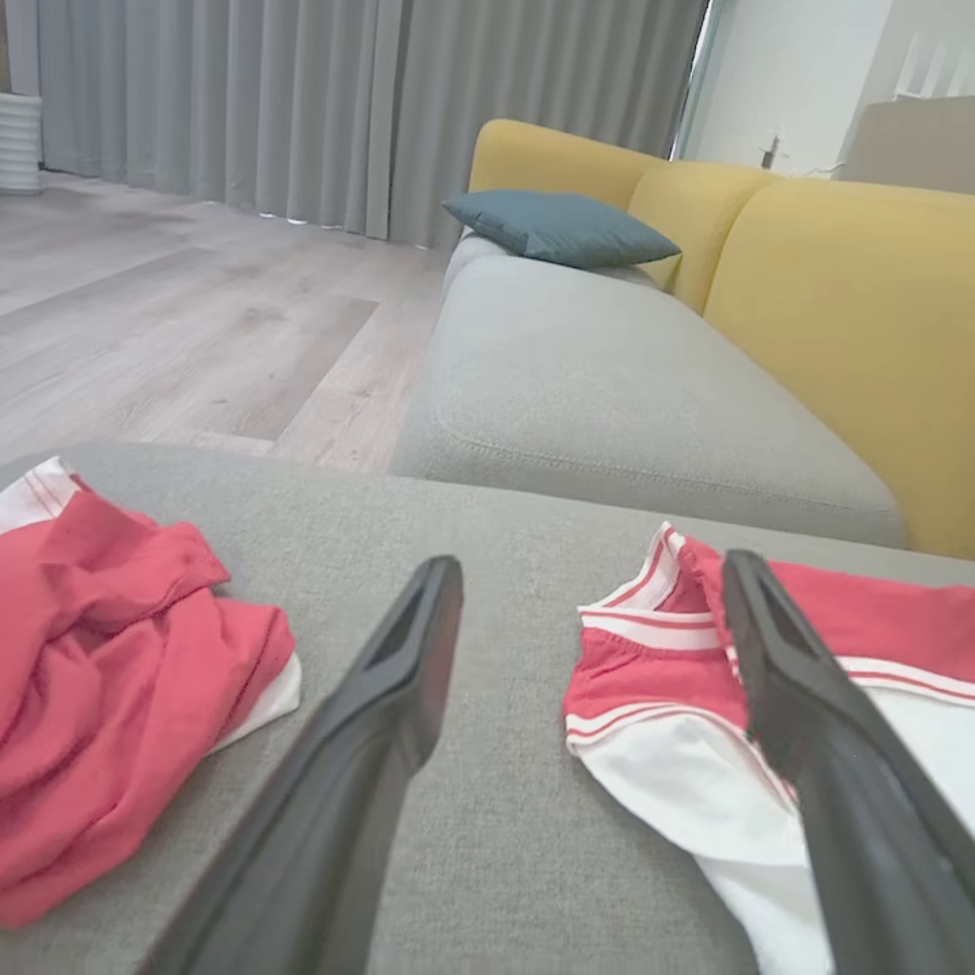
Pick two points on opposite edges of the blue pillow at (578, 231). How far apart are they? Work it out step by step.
Real size ≈ 66.1 cm
Endpoints: (442, 204), (681, 252)
Size in pixels = √((681 - 442)² + (252 - 204)²) = 244 px
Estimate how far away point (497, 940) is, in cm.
19.6
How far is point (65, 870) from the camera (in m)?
0.17
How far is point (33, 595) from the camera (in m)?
0.20
